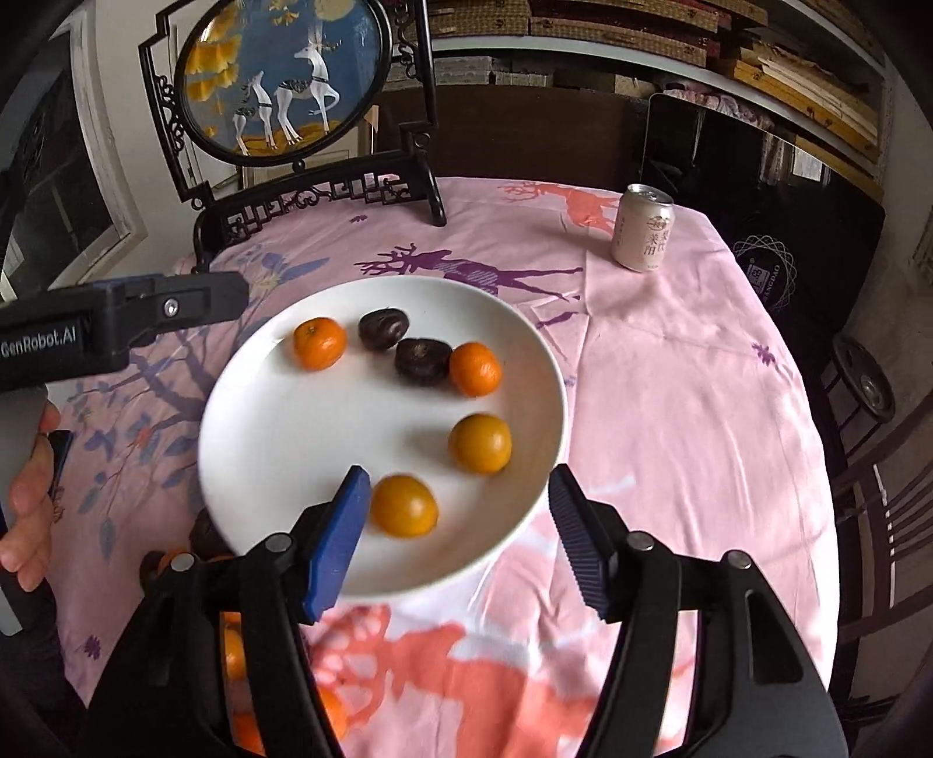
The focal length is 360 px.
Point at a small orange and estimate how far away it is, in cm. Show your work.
Pixel: (481, 438)
Edges: (448, 443), (511, 443)
Span in pixels = 511 - 448 = 63 px
Physical span ≈ 3.6 cm
Depth = focal length * physical span / span in pixels = 360 * 3.6 / 63 = 20.6 cm
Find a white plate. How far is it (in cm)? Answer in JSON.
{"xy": [283, 432], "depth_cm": 23.9}
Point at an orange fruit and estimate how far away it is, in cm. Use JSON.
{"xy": [319, 340], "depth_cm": 25.2}
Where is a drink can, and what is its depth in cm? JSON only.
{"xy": [646, 211], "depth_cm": 30.4}
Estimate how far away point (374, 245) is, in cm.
40.7
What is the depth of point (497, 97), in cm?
80.6
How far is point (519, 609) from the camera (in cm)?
16.5
